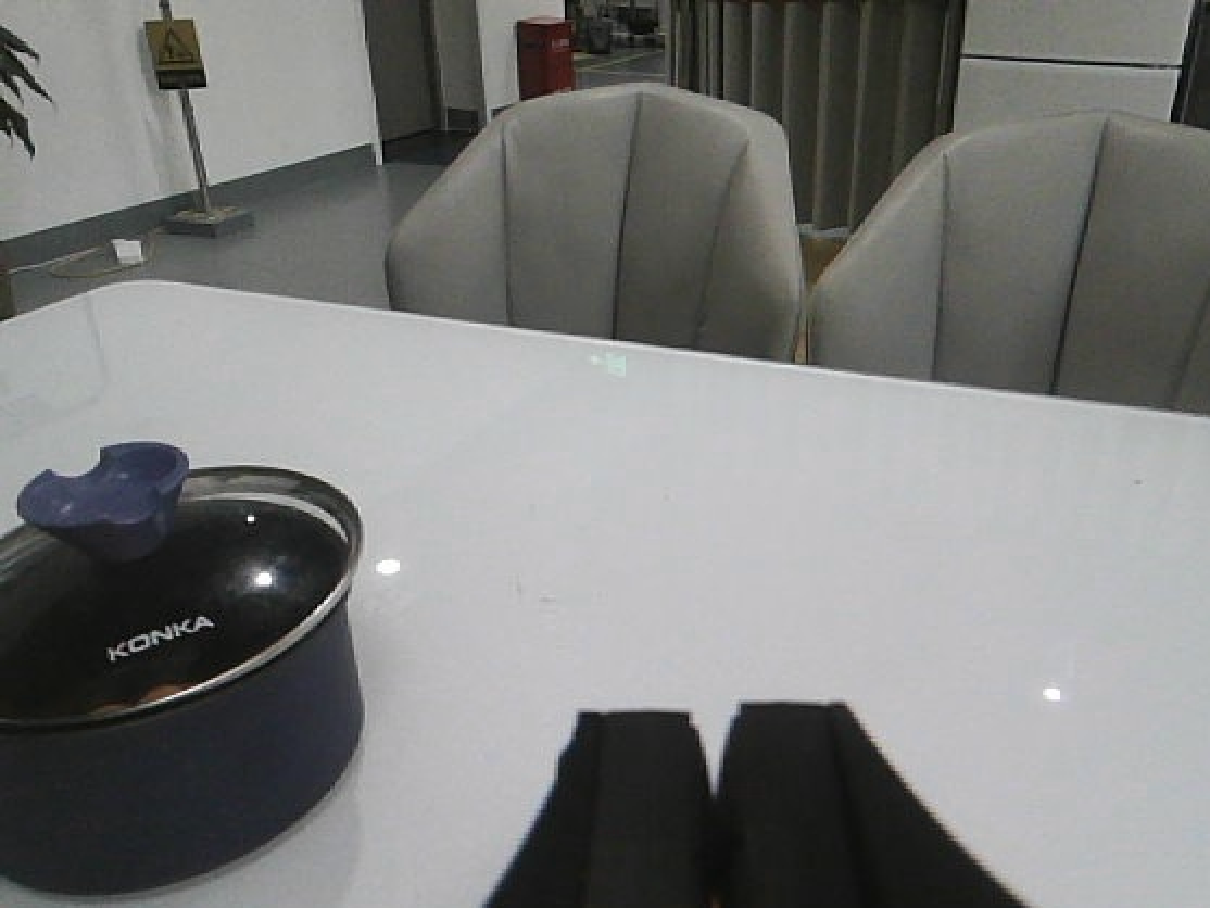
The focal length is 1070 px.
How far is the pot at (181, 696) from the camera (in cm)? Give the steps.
Real span ≈ 16.3 cm
Edges: (181, 452), (181, 878)
Span in the image = 878 − 452 = 426 px
Depth = focal length × real span / span in the image = 1070 × 16.3 / 426 = 40.9 cm
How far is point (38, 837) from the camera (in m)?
0.388
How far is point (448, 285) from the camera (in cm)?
120.6
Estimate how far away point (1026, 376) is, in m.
1.102
